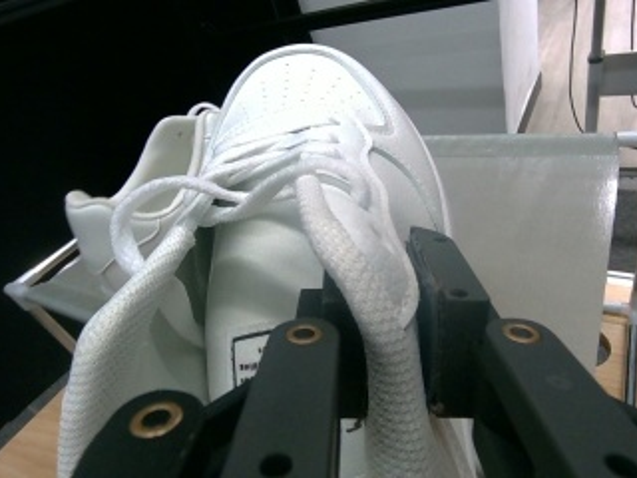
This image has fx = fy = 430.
I want to know how far pixel (568,293) is from the camera.
(A) 218mm (B) 310mm
A
Calculate the distance from pixel (590,224) to pixel (562,96).
(A) 7558mm (B) 1141mm (C) 2143mm (D) 4025mm
C
How far into the scene is pixel (544,154), counting from the camera?
(A) 310mm (B) 598mm
A
camera to pixel (600,265) distance pls
(A) 222mm (B) 149mm
A
Depth of pixel (590,224) from the viewer?
(A) 175mm (B) 124mm (C) 247mm (D) 348mm
C
what is distance of pixel (460,355) to the camera
(A) 75mm (B) 46mm
A
